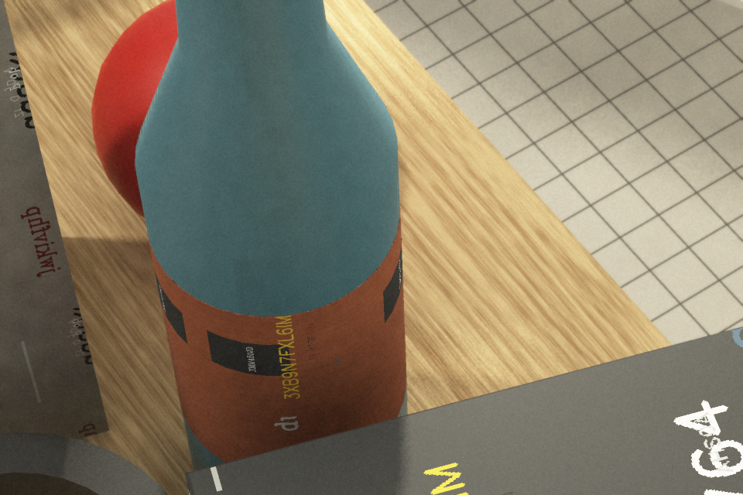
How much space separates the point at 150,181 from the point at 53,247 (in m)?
0.065

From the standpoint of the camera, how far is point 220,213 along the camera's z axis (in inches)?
19.67

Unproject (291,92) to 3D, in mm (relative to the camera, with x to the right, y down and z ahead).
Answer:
(-17, -33, 483)

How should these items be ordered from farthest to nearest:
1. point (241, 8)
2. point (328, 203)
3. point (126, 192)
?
1. point (126, 192)
2. point (328, 203)
3. point (241, 8)

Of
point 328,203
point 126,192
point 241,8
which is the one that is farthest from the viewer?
point 126,192

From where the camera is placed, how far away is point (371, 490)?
1.711 ft

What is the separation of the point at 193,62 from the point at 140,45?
0.534ft

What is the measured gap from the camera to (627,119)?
180.3 cm

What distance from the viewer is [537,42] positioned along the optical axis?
6.072 feet

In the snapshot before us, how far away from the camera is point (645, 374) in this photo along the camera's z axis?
1.762 feet

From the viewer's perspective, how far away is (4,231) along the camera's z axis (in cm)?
55.6

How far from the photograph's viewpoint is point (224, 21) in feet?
1.520

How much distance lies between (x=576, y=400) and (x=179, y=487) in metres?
0.143

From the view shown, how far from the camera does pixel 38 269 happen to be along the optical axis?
57.2 centimetres

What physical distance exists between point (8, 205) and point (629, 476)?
0.527 feet

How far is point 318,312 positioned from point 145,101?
12.9cm

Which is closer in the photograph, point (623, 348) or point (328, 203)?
point (328, 203)

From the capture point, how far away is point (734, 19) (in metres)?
1.858

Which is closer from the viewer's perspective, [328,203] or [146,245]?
[328,203]

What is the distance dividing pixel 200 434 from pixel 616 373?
0.114m

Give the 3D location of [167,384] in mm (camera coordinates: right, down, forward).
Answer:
(-58, 39, 650)

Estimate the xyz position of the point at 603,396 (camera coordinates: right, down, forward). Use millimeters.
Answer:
(54, 35, 534)
